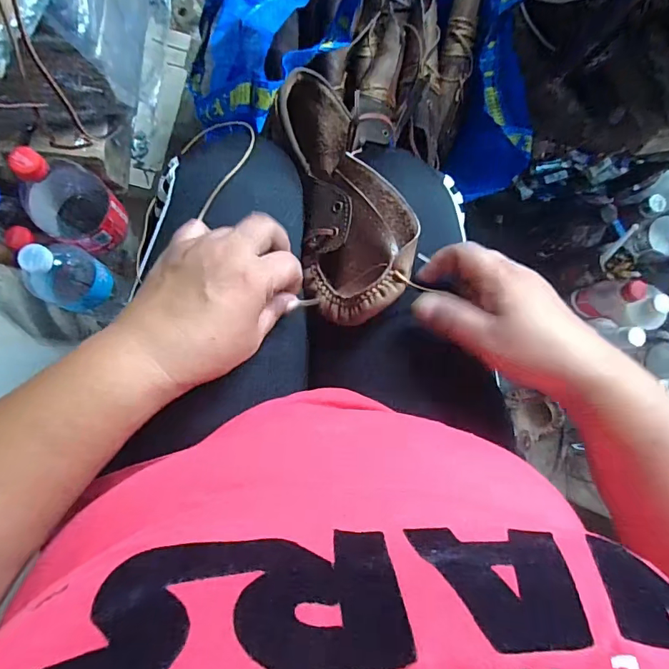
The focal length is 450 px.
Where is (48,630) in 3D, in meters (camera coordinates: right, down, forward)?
(-0.086, 0.089, 0.136)

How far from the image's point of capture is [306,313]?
373 mm

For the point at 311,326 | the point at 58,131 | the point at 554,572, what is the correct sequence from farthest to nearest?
the point at 58,131, the point at 311,326, the point at 554,572

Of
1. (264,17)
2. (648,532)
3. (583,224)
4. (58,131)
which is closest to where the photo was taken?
(648,532)

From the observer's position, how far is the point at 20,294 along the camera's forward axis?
1.875ft

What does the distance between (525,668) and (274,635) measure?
7.0cm

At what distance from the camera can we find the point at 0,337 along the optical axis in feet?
1.751

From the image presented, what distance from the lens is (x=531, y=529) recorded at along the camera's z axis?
17.8 cm

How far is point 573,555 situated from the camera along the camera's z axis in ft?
0.531

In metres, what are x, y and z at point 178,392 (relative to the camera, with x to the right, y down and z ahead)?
(-0.090, 0.033, 0.259)

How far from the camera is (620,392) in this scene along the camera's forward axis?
0.817 ft

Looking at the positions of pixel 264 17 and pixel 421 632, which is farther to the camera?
pixel 264 17

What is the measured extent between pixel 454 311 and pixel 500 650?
0.204 m

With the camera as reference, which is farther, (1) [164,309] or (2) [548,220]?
(2) [548,220]

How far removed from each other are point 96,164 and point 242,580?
588 millimetres

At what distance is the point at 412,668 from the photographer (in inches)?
4.80

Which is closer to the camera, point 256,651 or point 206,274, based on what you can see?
point 256,651

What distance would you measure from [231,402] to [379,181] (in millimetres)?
195

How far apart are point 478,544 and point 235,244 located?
20.4cm

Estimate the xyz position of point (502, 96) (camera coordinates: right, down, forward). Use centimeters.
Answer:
(21.3, -30.2, 57.1)

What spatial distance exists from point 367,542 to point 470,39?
66.7cm

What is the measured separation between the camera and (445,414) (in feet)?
1.155

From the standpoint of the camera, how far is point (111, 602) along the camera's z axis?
13.8 cm
